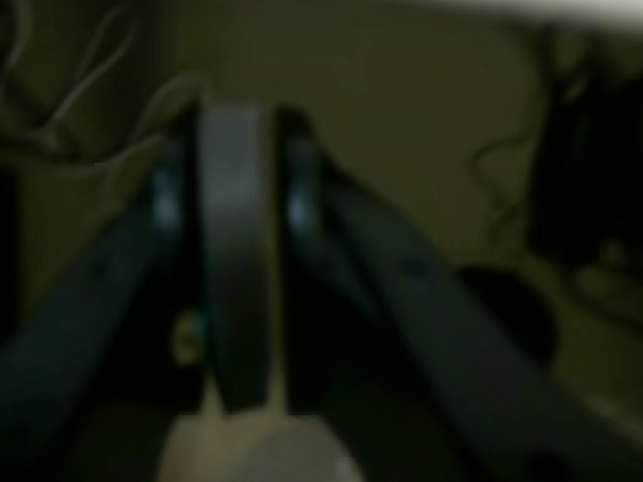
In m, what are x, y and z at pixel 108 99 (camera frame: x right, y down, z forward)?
(-0.232, -0.154, 0.762)

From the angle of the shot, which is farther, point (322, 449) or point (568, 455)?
point (322, 449)

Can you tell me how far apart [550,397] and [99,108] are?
2.498ft

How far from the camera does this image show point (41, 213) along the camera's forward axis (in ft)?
2.60

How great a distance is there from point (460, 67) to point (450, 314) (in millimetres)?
792

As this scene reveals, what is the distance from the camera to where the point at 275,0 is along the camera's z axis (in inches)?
29.96

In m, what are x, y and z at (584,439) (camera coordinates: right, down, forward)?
(0.022, 0.017, 0.063)

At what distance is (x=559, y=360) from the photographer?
100.8cm

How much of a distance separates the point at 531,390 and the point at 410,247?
22 millimetres

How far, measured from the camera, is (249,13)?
0.76 m

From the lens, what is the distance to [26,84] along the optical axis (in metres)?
0.74

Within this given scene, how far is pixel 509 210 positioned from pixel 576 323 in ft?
0.64

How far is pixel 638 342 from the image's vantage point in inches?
39.87

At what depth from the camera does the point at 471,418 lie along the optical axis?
0.209 ft

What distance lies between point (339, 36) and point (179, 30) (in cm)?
17.5

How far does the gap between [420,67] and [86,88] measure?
0.37 metres

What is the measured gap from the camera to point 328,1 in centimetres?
77.2

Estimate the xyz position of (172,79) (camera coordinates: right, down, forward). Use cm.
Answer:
(-16.3, -17.6, 76.9)

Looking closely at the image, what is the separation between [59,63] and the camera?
2.419 feet
